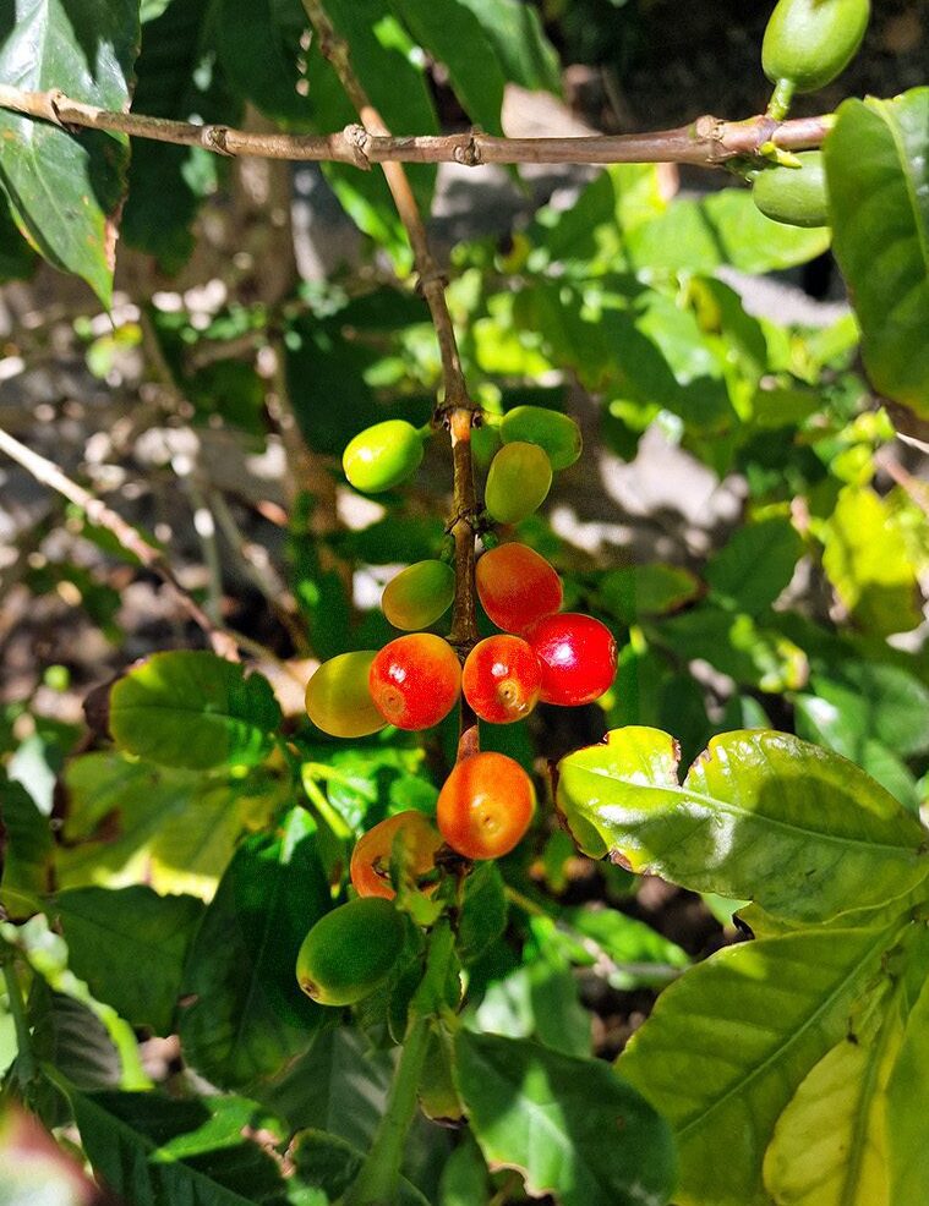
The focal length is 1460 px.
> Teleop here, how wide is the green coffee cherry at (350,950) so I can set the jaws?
12 mm
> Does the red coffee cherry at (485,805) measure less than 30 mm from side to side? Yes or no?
yes
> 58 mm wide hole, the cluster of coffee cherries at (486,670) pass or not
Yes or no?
yes
